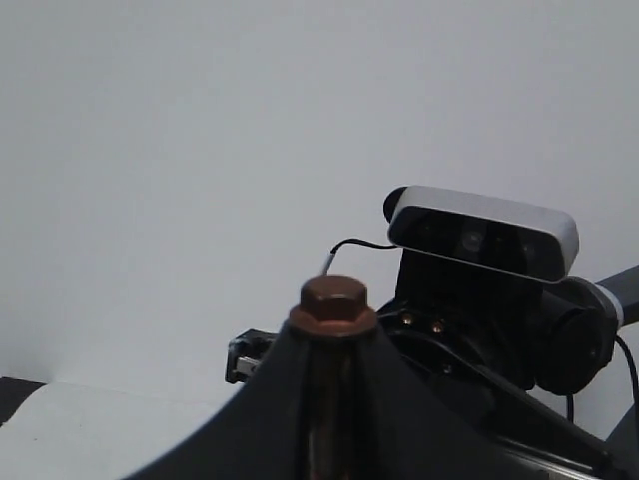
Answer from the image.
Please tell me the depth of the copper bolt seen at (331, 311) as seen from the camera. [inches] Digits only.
4.1
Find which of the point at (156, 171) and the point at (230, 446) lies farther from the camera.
point at (156, 171)
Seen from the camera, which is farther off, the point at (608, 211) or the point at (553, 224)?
point at (608, 211)
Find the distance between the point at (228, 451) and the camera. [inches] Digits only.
2.6
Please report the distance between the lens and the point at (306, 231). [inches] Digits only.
25.0
